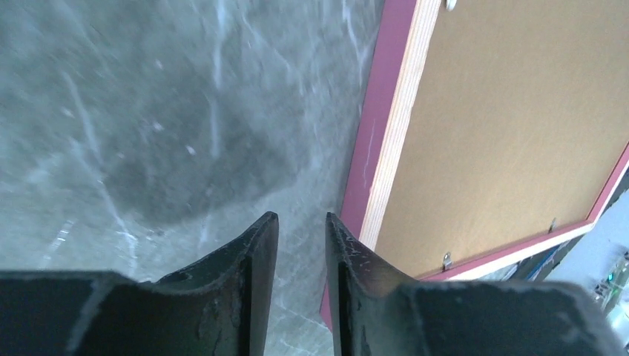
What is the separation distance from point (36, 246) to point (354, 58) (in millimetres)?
153

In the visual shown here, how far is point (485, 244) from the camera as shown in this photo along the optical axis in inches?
11.77

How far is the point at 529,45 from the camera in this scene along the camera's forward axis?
0.688ft

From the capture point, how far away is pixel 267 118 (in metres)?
0.144

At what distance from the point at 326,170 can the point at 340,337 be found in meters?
0.097

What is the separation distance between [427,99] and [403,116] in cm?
3.0

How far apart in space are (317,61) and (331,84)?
1.4 cm

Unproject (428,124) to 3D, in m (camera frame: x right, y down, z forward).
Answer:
(0.068, -0.033, 0.189)

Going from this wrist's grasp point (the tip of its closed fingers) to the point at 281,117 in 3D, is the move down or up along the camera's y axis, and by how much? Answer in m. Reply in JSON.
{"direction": "up", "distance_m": 0.046}

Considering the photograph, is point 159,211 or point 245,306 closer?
point 245,306

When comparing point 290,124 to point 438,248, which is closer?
point 290,124

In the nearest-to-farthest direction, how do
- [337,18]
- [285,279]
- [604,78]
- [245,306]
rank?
1. [245,306]
2. [337,18]
3. [285,279]
4. [604,78]

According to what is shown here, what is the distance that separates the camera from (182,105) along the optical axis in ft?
0.405

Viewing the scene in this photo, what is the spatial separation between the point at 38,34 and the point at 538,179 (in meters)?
0.364

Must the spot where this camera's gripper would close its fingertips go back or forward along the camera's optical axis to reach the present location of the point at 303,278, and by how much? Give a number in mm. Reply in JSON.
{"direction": "forward", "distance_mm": 52}

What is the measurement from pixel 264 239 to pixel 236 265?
0.108 feet

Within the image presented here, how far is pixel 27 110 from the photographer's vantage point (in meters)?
0.100

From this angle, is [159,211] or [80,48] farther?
[159,211]

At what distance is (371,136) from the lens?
0.166m

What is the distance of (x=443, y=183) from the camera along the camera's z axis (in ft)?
0.727

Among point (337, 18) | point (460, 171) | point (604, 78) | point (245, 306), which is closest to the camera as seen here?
point (245, 306)

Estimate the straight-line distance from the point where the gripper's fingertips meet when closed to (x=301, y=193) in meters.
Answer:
0.025

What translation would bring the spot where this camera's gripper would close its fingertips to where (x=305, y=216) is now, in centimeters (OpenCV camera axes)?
(0.2, 0.3, 3.2)

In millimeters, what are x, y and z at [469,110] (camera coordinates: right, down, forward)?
(100, -45, 204)

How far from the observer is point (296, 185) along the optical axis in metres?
0.168

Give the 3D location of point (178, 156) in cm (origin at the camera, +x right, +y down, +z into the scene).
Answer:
(-5.5, -1.0, 13.1)

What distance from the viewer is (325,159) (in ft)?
0.561
